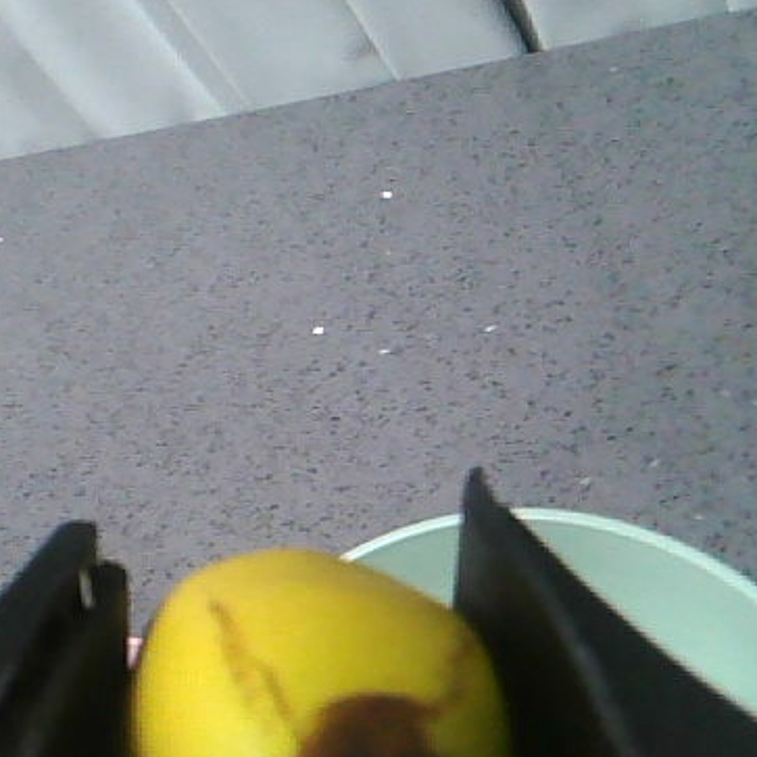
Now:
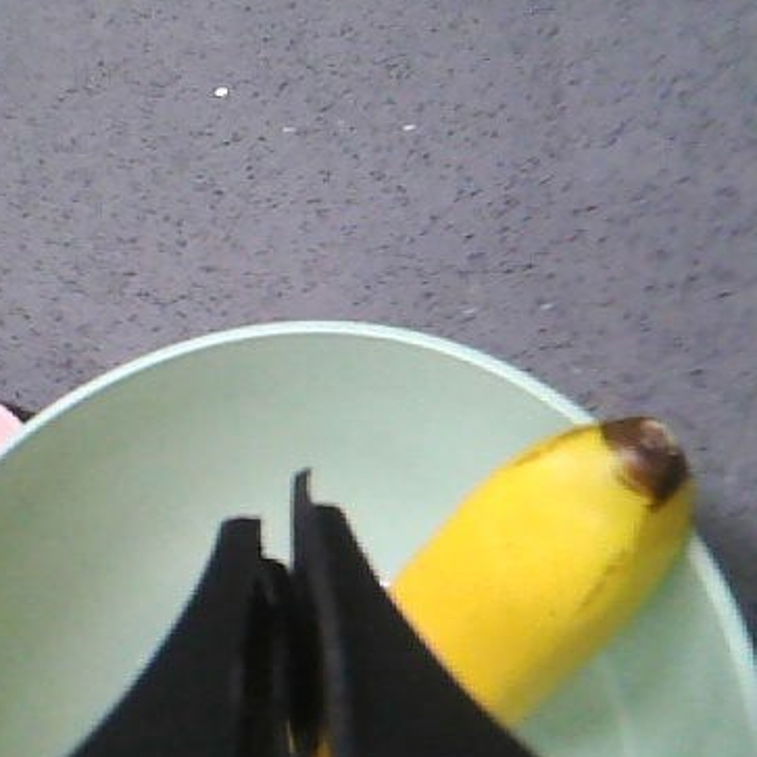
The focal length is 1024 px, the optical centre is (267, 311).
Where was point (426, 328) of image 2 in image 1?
[550, 504]
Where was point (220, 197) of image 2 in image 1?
[337, 422]
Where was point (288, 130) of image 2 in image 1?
[385, 352]
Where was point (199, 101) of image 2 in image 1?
[301, 342]
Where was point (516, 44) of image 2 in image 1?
[567, 238]
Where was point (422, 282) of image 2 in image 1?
[535, 463]
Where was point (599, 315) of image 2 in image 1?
[705, 462]
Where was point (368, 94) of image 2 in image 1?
[447, 307]
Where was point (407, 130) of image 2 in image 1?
[489, 331]
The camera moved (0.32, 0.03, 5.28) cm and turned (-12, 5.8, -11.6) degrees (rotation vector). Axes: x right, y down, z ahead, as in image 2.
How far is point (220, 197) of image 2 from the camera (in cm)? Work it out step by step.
In image 1: (337, 422)
Lens distortion: small
With the camera's turn undone = (337, 422) rotated by (12, -5.8, 11.6) degrees = (232, 209)
Shift in x = 232 − 220 = 12 px
Pixels from centre = 232 − 267 = -35 px
Depth = (focal length × move right − pixels from centre × move ahead) ÷ shift = (1024 × 0.32 − (-35) × 5.28) ÷ 12 = (327.68 − (-184.8)) ÷ 12 = 512.48 ÷ 12 = 42.7 cm
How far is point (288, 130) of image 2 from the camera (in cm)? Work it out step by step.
In image 1: (385, 352)
Lens distortion: small
With the camera's turn undone = (385, 352) rotated by (12, -5.8, 11.6) degrees = (293, 150)
Shift in y = 150 − 130 = 20 px
Pixels from centre = 150 − 311 = -161 px
Depth = (focal length × move down − pixels from centre × move ahead) ÷ shift = (1024 × 0.03 − (-161) × 5.28) ÷ 20 = (30.72 − (-850.08)) ÷ 20 = 880.8 ÷ 20 = 44.0 cm
